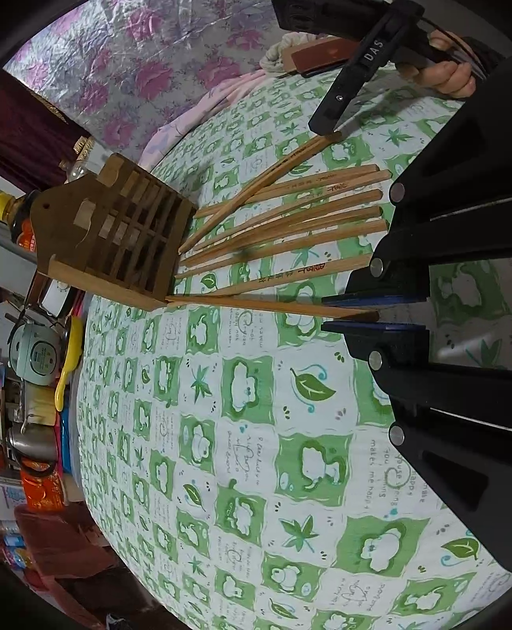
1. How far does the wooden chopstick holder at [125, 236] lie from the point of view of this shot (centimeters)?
About 20.4 centimeters.
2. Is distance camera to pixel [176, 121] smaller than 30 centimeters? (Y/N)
N
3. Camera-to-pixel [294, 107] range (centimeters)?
24.4 centimeters.
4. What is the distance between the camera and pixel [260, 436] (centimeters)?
Depth: 13.6 centimeters.
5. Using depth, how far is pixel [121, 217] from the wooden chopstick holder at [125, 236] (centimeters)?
Best guess: 2.1 centimeters.
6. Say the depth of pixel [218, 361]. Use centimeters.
About 17.5 centimeters.
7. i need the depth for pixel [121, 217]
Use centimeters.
It's roughly 20.0 centimeters from the lens.
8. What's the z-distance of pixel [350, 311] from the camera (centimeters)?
Roughly 12.7 centimeters.
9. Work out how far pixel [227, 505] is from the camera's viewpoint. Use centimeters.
13.0 centimeters from the camera.
